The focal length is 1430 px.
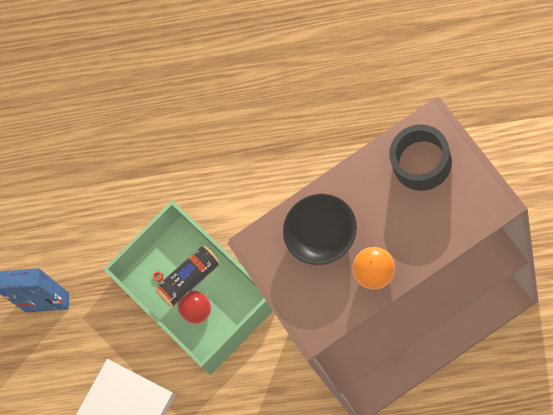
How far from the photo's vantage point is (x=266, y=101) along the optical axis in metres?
3.999

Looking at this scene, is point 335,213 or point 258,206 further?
point 258,206

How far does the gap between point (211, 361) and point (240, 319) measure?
4.72 inches

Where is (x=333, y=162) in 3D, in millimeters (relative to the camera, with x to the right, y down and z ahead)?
(118, -94, 2985)

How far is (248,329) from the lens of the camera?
287.2 cm

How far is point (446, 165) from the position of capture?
90.32 inches

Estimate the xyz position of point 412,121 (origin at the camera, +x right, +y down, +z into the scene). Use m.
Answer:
(0.226, -0.143, 2.376)

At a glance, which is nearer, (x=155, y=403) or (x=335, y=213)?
(x=335, y=213)

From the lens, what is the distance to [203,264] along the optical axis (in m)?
2.864

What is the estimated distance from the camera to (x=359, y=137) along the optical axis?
3.908 metres

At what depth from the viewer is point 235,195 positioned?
9.857ft

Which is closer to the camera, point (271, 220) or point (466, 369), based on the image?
point (271, 220)

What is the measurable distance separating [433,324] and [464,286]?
88 millimetres

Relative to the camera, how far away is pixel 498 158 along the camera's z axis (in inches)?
114.74

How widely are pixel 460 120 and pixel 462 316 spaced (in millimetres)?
1151

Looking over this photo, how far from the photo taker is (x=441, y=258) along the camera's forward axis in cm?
228.9

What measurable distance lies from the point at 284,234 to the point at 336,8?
184.1cm
